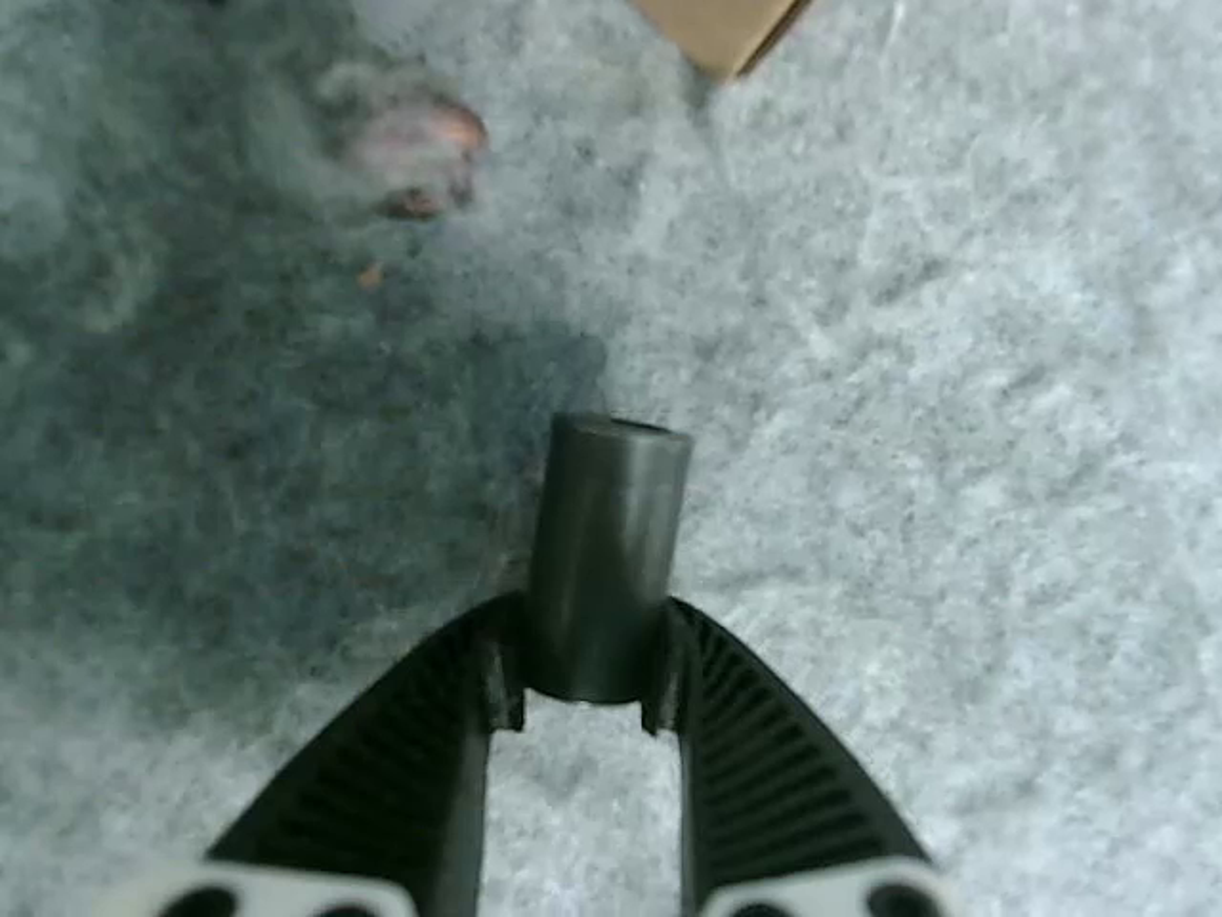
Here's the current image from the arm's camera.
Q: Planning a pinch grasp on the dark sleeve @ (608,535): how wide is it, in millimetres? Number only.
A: 19
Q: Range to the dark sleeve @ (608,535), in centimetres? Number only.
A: 11.1
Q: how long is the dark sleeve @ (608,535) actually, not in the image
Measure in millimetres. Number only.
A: 37
